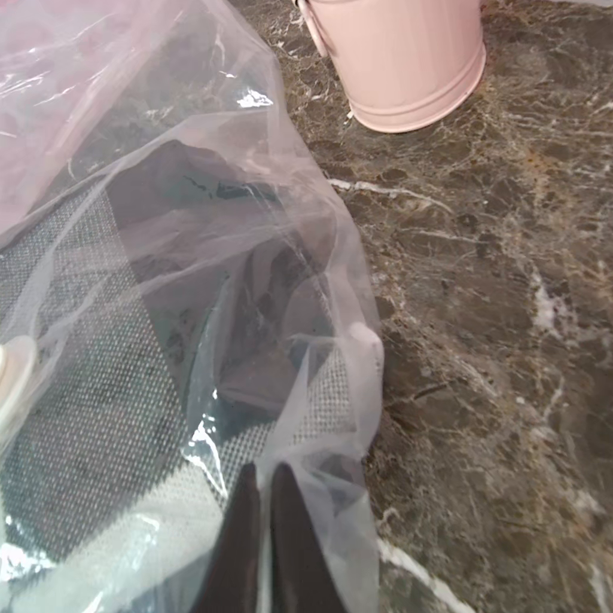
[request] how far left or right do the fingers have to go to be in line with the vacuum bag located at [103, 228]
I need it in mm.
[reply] left 78
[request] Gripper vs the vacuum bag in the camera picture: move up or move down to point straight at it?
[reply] up
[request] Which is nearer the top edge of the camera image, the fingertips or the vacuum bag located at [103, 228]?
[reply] the vacuum bag located at [103, 228]
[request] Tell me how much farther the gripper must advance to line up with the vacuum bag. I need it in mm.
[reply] 119
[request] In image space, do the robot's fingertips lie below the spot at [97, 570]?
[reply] no
